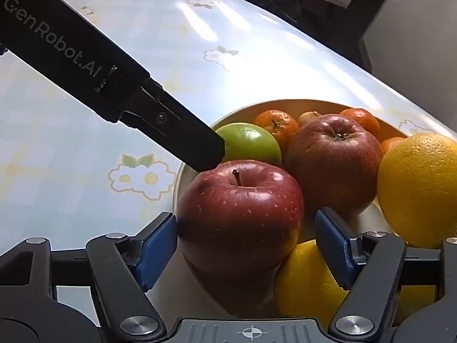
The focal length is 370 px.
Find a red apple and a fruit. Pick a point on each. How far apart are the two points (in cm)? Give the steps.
Red apple: at (238, 215), depth ~ 13.9 cm
Fruit: at (426, 188), depth ~ 16.7 cm
Difference in the image plane ~ 9.3 cm
Depth difference = 16.7 - 13.9 = 2.8 cm
Total distance = sqrt(difference in the image plane**2 + depth difference**2) = sqrt(9.3**2 + 2.8**2) = 9.7 cm
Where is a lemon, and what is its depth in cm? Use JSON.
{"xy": [306, 290], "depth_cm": 15.3}
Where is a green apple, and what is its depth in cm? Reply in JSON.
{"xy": [246, 140], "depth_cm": 21.9}
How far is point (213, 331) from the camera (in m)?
0.06
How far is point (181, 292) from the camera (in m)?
0.19
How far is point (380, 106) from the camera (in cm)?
34.6
